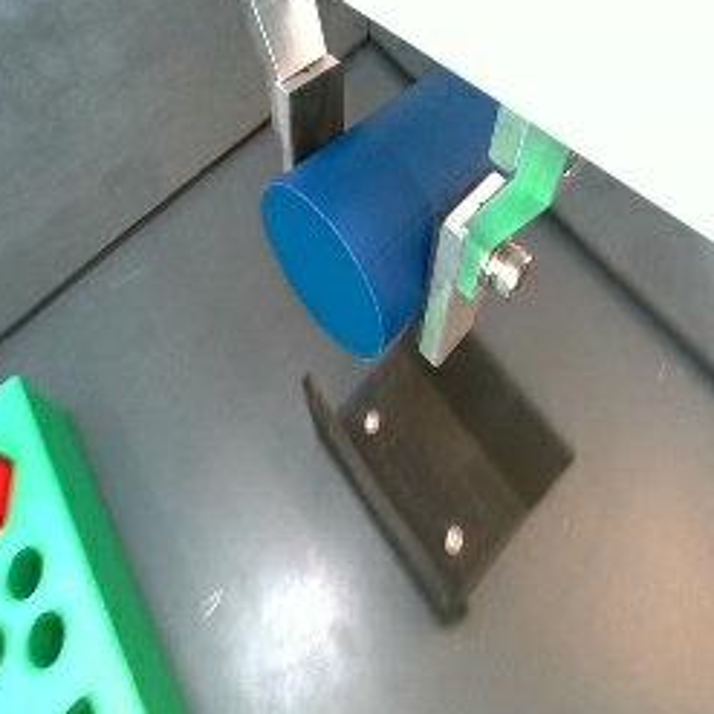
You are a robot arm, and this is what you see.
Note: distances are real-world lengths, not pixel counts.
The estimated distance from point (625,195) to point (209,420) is 32.2 cm.
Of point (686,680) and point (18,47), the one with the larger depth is point (18,47).
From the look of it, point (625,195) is 32.7 cm from the camera.
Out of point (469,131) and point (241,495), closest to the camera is point (469,131).
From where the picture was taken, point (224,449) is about 31.3 cm away.
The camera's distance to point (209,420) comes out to 32.0 cm.
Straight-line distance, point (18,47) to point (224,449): 26.3 cm.
